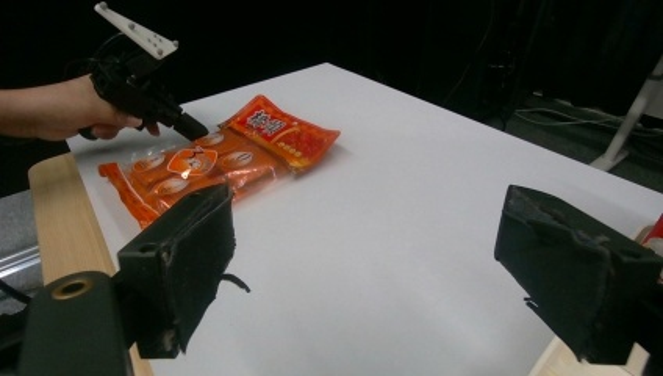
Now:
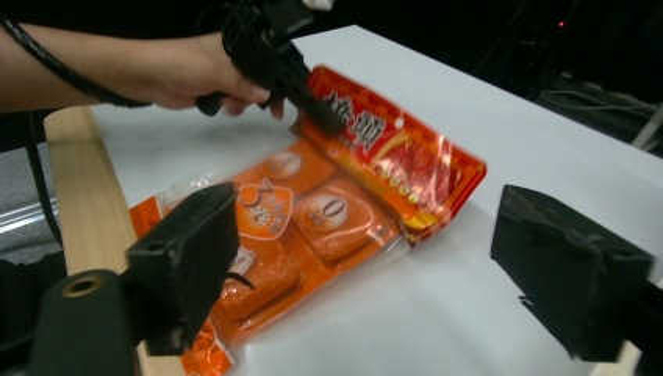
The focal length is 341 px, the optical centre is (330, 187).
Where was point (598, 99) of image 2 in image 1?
[569, 114]
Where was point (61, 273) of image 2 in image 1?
hidden
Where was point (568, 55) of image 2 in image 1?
[537, 75]
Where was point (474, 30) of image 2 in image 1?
[445, 58]
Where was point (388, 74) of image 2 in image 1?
[357, 108]
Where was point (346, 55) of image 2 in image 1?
[318, 92]
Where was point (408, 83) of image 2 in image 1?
[376, 115]
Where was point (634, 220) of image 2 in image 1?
hidden
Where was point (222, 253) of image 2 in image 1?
on the gripper
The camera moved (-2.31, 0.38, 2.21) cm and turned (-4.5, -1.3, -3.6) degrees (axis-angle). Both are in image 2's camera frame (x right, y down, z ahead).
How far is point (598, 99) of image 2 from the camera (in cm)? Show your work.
Same point in image 1: (569, 114)
Lens distortion: small
Without the rotation = (569, 114) rotated by (4.5, 1.3, 3.6) degrees = (591, 100)
Shift in x = 591 − 598 = -7 px, too small to triangulate
Depth by eye ≈ 179.4 cm
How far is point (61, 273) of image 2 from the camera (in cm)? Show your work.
Same point in image 1: hidden, so can't triangulate
Depth by eye ≈ 32.7 cm
